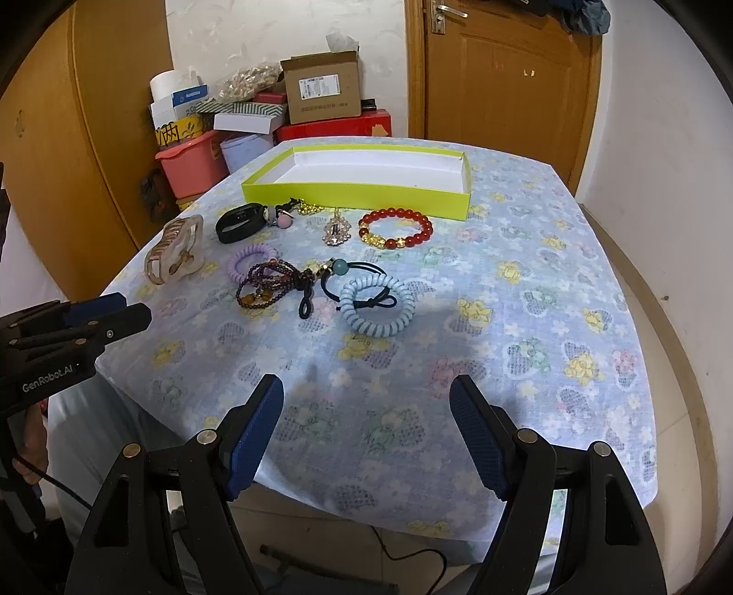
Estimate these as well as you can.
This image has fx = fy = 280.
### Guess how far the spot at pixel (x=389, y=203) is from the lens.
289 millimeters.

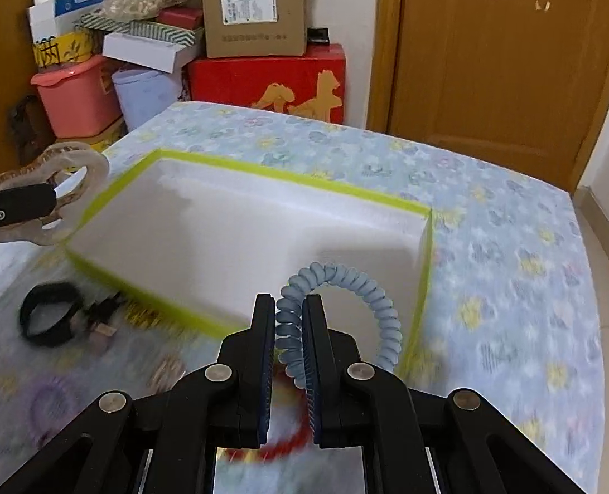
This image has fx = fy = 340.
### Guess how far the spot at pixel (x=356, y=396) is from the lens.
71 millimeters.

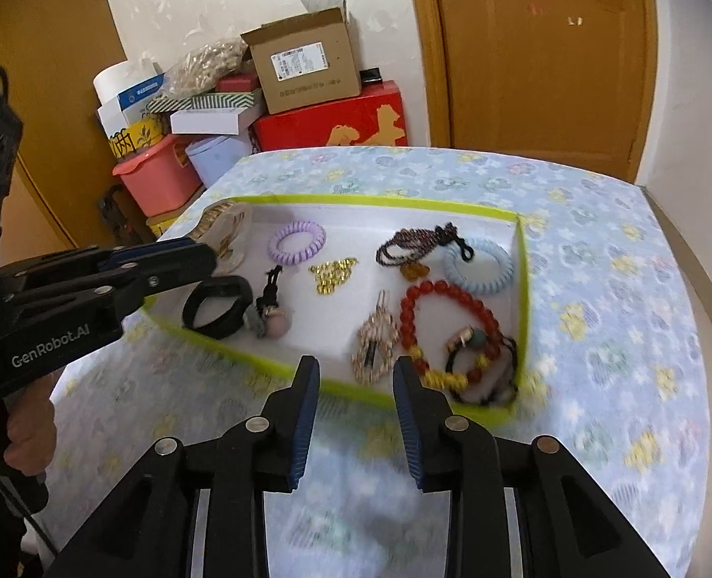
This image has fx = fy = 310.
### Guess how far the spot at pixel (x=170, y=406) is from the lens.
184 millimeters.

